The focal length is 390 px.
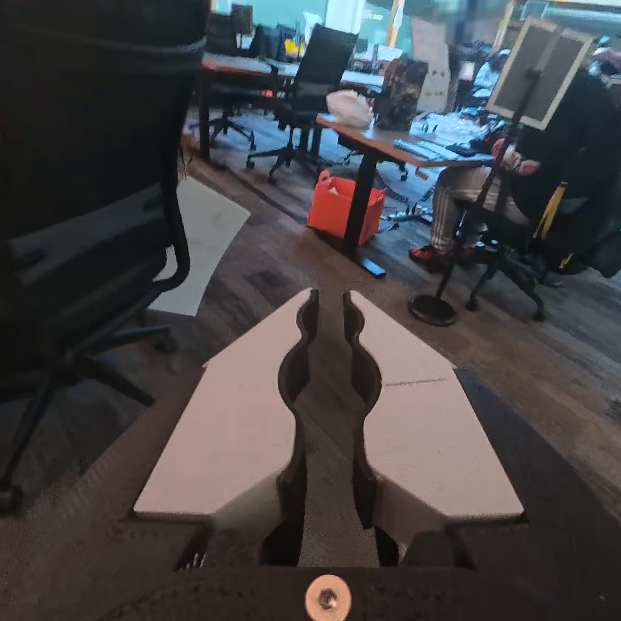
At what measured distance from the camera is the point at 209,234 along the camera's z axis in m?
1.380

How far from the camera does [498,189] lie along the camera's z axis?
1887mm

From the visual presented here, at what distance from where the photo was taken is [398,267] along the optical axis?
2330mm

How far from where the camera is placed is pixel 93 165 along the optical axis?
73.6 cm

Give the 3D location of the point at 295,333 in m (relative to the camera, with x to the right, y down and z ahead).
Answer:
(-0.004, 0.007, 0.110)

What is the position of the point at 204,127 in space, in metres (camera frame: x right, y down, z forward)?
(-0.836, -1.466, 3.300)

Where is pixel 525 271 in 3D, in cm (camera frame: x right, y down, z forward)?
(129.8, -22.8, 229.2)

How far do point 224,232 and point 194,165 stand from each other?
2.151m

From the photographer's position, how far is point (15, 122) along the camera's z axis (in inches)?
21.85

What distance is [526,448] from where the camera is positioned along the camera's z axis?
0.235 ft

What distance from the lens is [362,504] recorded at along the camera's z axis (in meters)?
1.048

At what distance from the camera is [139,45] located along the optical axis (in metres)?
0.632

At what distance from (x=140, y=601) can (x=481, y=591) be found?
4.4 cm

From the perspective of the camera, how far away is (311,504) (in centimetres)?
105.4

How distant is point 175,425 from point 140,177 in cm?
93.9

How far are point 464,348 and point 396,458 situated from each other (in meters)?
1.822
